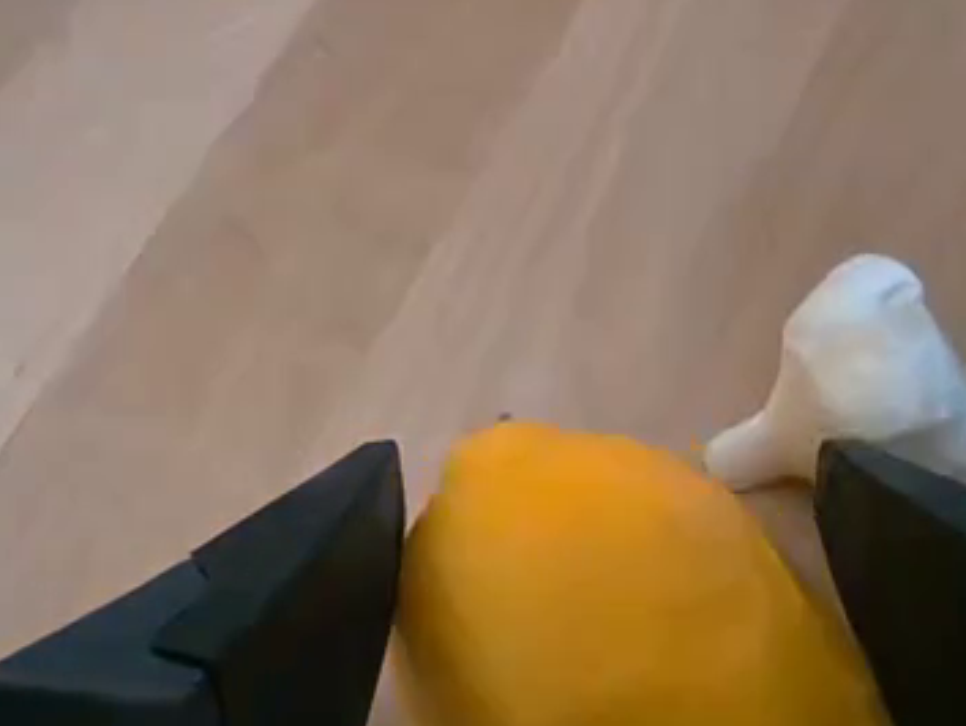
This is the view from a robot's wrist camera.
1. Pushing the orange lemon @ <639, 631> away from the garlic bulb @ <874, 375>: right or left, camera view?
left
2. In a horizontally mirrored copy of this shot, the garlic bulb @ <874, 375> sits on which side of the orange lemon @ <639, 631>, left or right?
left
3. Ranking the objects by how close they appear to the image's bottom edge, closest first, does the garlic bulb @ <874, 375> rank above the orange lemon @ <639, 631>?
no
